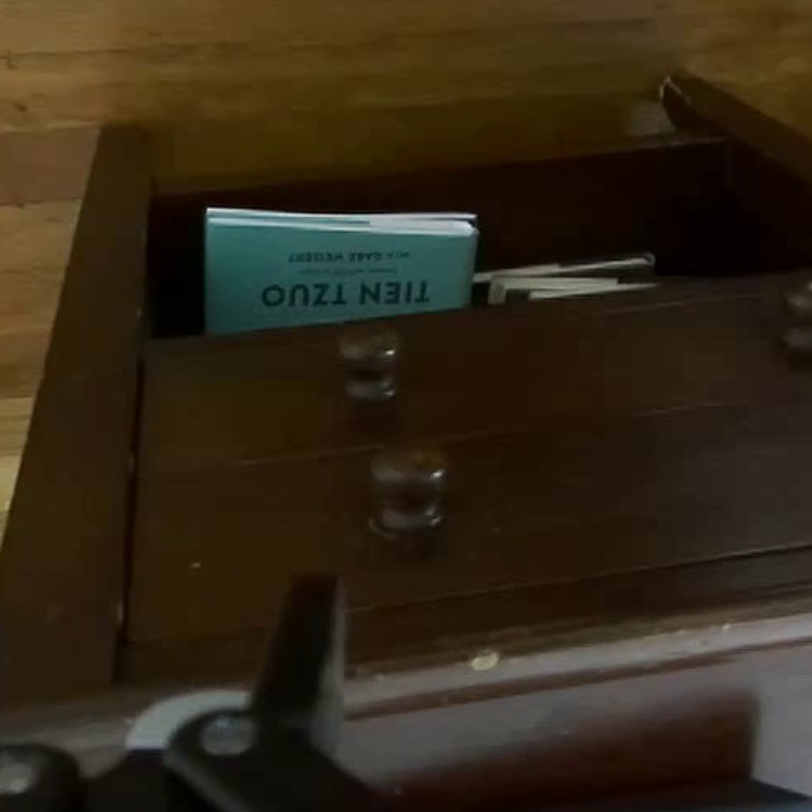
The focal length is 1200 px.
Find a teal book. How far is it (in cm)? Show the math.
Position in the image: (339, 274)
Edge pixels: (203, 271), (473, 271)
Apparent span = 473 - 203 = 270 px
Actual span ≈ 16.3 cm
Depth = focal length * actual span / apparent span = 1200 * 16.3 / 270 = 72.4 cm
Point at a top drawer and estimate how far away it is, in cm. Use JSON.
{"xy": [669, 488], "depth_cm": 40.9}
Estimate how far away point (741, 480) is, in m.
0.41
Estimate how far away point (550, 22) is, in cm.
89.9
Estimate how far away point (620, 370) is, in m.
0.49
